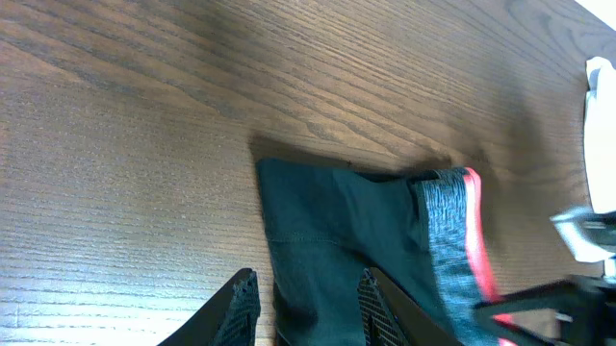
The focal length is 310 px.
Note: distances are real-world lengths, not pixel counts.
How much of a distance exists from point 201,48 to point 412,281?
0.28 metres

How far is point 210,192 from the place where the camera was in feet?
0.80

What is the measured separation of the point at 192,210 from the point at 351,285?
0.501 feet

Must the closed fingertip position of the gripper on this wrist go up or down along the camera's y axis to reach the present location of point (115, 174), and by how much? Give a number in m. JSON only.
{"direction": "up", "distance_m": 0.033}

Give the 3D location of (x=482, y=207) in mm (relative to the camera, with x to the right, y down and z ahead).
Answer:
(214, 42, 385)

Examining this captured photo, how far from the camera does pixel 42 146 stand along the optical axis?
200mm

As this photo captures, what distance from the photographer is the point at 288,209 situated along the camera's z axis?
0.875 feet

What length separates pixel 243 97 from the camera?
262 mm

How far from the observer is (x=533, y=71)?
0.46 metres

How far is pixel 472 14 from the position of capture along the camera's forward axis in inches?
15.96

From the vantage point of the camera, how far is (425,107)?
354mm

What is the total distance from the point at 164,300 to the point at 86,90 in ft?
0.51

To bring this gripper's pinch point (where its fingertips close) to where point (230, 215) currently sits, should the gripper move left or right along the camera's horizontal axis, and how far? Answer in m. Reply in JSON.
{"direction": "left", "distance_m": 0.063}

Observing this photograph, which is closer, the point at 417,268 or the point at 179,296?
the point at 179,296

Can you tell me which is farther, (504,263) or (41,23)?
(504,263)

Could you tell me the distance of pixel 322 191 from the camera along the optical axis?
11.06 inches

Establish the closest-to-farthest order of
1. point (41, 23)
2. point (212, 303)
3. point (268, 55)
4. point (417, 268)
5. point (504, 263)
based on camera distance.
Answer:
point (212, 303), point (41, 23), point (268, 55), point (417, 268), point (504, 263)

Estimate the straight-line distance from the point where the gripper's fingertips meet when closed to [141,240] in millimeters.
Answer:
173

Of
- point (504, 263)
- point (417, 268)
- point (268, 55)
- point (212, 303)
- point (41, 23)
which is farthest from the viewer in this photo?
point (504, 263)

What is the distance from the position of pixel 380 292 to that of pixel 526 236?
0.45m

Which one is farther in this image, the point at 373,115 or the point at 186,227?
the point at 373,115

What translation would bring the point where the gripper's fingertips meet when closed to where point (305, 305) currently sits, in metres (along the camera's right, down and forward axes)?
(-0.003, 0.076, 0.165)

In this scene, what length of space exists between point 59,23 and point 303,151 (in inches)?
7.76

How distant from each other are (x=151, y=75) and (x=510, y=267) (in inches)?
18.02

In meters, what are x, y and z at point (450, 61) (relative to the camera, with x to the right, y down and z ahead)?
(0.172, -0.136, 0.379)

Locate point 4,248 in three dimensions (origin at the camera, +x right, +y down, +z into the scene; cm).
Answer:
(-18.5, 4.6, 18.8)

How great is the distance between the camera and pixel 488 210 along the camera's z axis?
389mm
